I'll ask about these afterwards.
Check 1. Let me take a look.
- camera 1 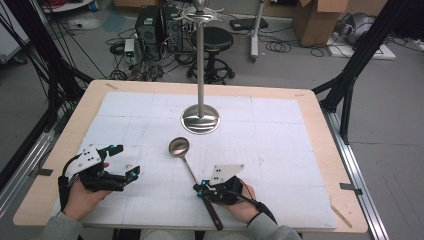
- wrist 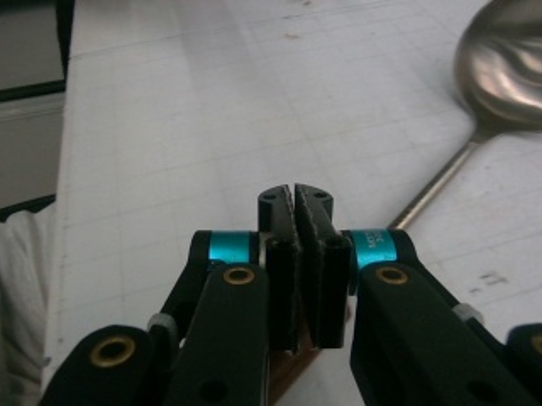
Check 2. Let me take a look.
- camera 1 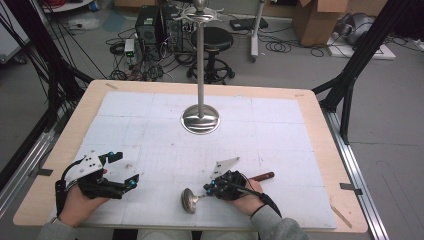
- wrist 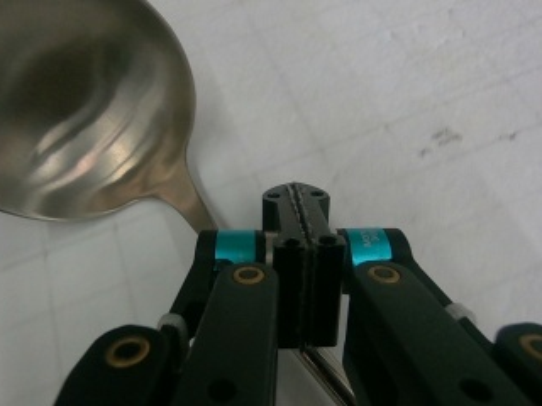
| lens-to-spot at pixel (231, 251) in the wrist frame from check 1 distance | 80 mm |
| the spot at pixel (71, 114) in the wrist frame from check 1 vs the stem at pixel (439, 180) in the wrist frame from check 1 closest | The stem at pixel (439, 180) in the wrist frame from check 1 |
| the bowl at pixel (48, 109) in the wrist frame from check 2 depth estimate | 96 mm |
